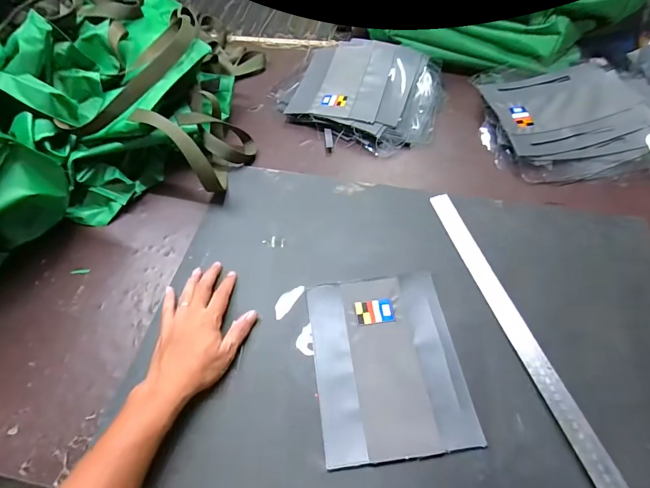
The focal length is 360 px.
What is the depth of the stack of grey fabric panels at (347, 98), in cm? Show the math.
Edge pixels: (272, 94), (442, 94)
Physical span ≈ 34.0 cm
Apparent span = 442 − 272 = 170 px
Distance from the camera = focal length × physical span ÷ apparent span = 360 × 34.0 ÷ 170 = 72.0 cm
